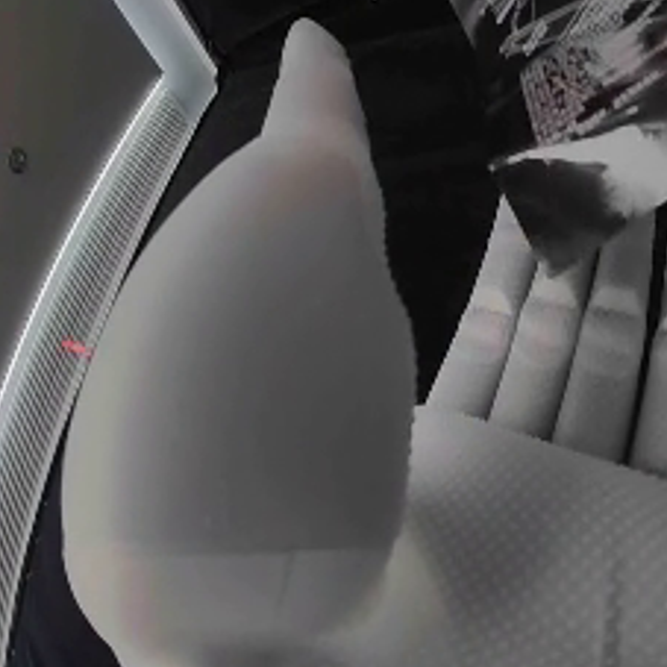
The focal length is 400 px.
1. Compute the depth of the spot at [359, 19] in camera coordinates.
It's about 110.7cm away.
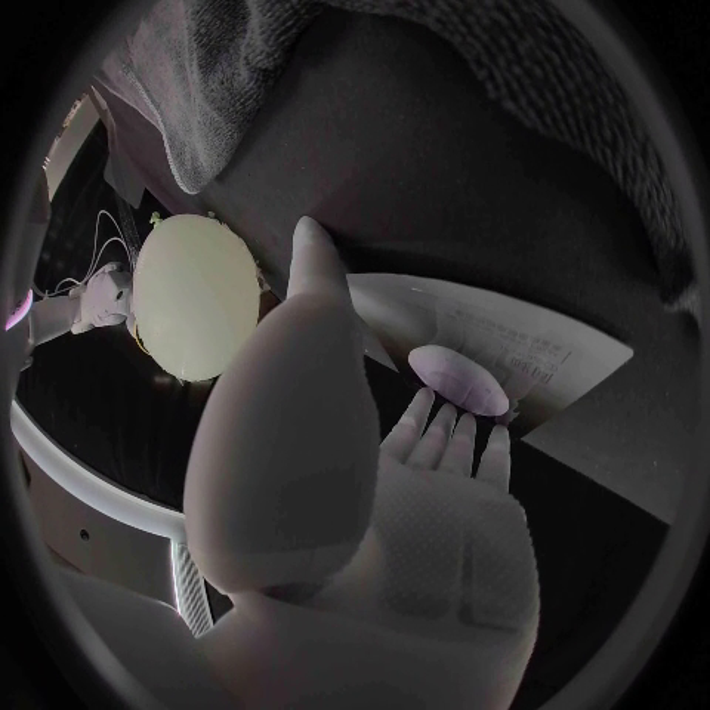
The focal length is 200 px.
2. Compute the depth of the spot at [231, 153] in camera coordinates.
It's about 6.5cm away.
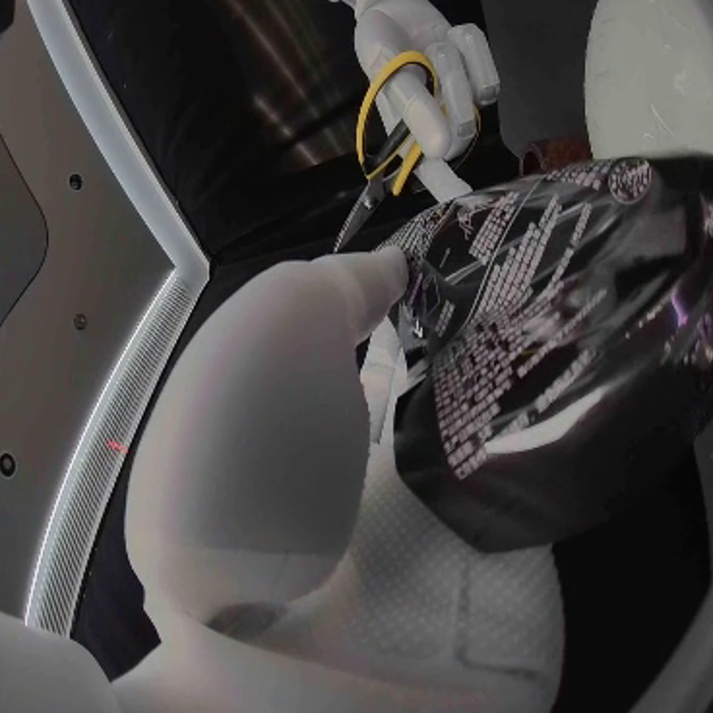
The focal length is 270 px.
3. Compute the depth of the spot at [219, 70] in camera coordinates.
It's about 76.2cm away.
